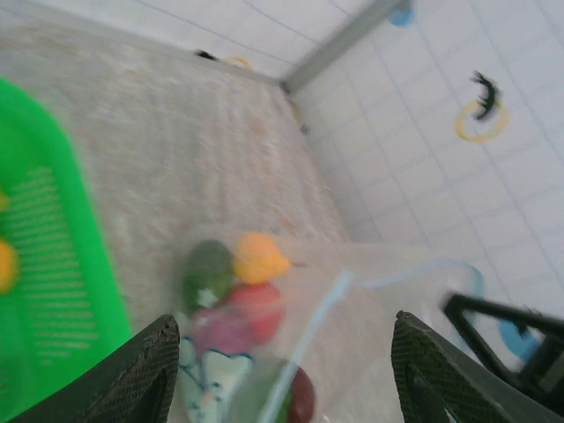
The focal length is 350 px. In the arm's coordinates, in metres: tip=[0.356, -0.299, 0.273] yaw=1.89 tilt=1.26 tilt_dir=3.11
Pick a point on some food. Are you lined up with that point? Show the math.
Food: pixel (238, 295)
Where the gripper would land if lowered vertically: (20, 412)
Offset right in the image ≈ 0.145 m
Offset up in the image ≈ 0.114 m
Image right, in the arm's axes = (cos(yaw), sin(yaw)) = (cos(1.89), sin(1.89)) = (-0.314, 0.949)
Image up, in the arm's axes = (-sin(yaw), cos(yaw)) = (-0.949, -0.314)
Move = offset right · image right + offset up · image up = 0.145 · (-0.314, 0.949) + 0.114 · (-0.949, -0.314) = (-0.154, 0.102) m
Goal = tip + move = (0.356, -0.299) + (-0.154, 0.102) = (0.202, -0.197) m
Length of the move = √((-0.154)² + 0.102²) = 0.185 m
Lined up (within 0.02 m)? 0.185 ≥ 0.02, so no
